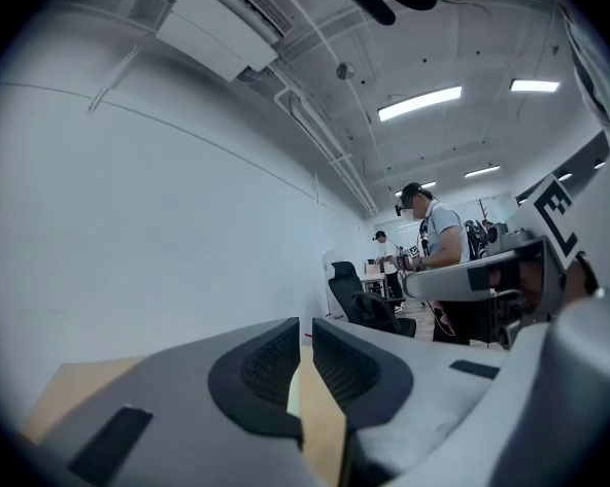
depth at pixel column 250, row 255	3.8 ft
depth at pixel column 366, row 323	3.6 ft
estimated depth of pixel column 347, row 292	4.6 ft
estimated 3D distance, pixel column 347, row 292 to pixel column 244, row 179	4.5 ft
pixel column 280, row 170–pixel column 366, row 323 distance	5.8 ft
pixel column 311, row 107 z-depth	4.4 ft
Distance (pixel column 340, row 185, pixel column 311, row 107)	7.5 ft
depth at pixel column 280, row 170	5.5 ft
